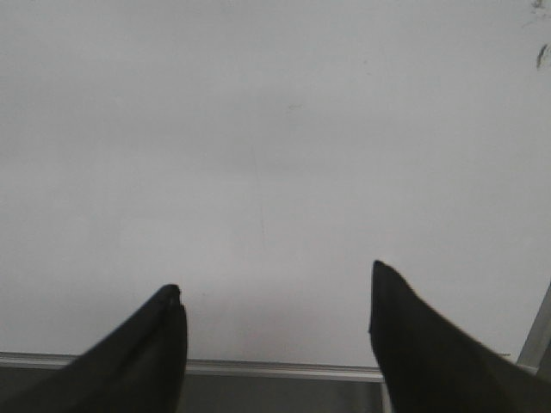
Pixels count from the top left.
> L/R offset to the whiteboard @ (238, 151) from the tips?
Just about 0.029 m left.
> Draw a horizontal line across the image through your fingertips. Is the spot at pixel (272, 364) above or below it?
In the image, the spot at pixel (272, 364) is below the fingertips.
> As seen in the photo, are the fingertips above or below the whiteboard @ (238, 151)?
The fingertips appear below the whiteboard @ (238, 151) in the photo.
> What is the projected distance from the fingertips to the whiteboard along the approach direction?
Approx. 0.193 m.
